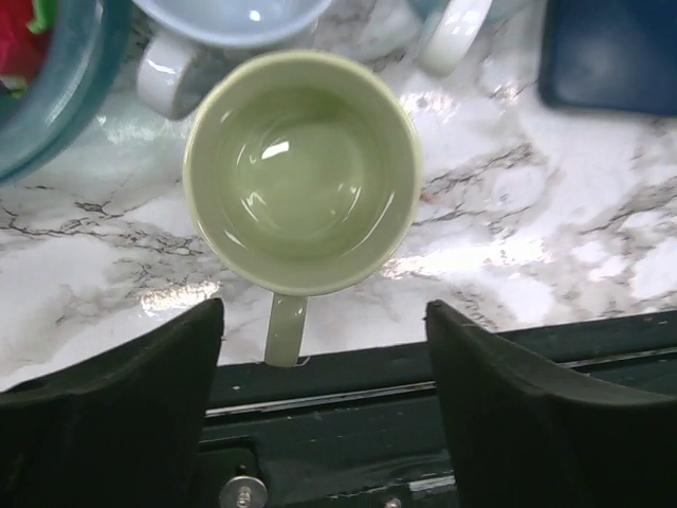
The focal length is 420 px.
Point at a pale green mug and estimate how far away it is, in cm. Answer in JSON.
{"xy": [304, 164], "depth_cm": 23.2}
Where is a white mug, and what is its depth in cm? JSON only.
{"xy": [205, 37], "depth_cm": 13.0}
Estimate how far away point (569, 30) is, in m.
0.23
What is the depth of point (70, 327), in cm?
23.6
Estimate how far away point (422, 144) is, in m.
0.24
